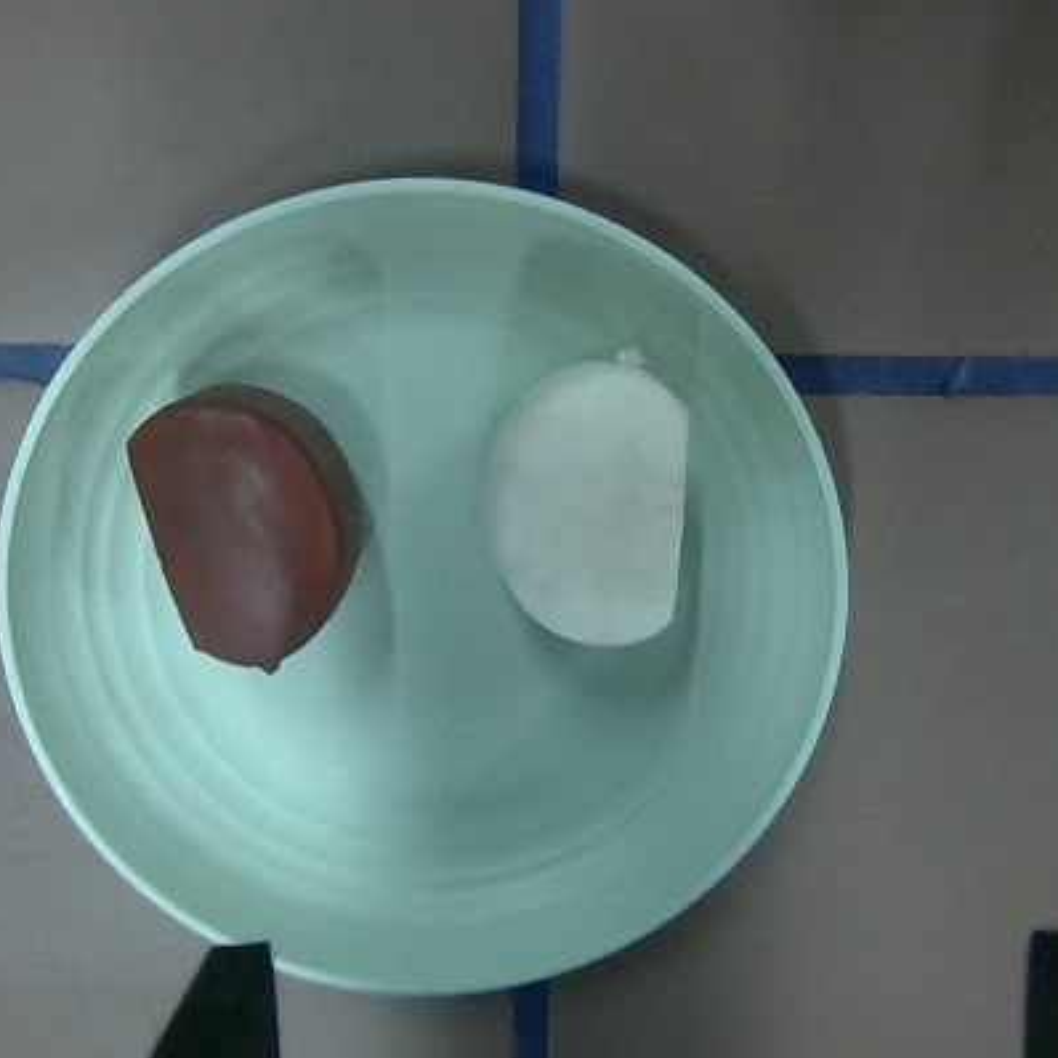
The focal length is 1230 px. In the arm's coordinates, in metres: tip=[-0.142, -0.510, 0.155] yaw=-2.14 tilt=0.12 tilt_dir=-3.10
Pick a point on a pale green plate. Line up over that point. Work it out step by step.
Pale green plate: pixel (461, 798)
Spot straight below the gripper: (555, 623)
Error right in the image ≈ -0.026 m
Error up in the image ≈ -0.048 m
Image right, in the arm's axes = (cos(yaw), sin(yaw)) = (cos(-2.14), sin(-2.14)) = (-0.539, -0.842)
Image up, in the arm's axes = (-sin(yaw), cos(yaw)) = (0.842, -0.539)
Move = error right · image right + error up · image up = -0.026 · (-0.539, -0.842) + (-0.048) · (0.842, -0.539) = (-0.026, 0.048) m
Target = tip + move = (-0.142, -0.510) + (-0.026, 0.048) = (-0.168, -0.462) m
Distance to move = √((-0.026)² + 0.048²) = 0.055 m
Already lined up (within 0.02 m)? 0.055 ≥ 0.02, so no
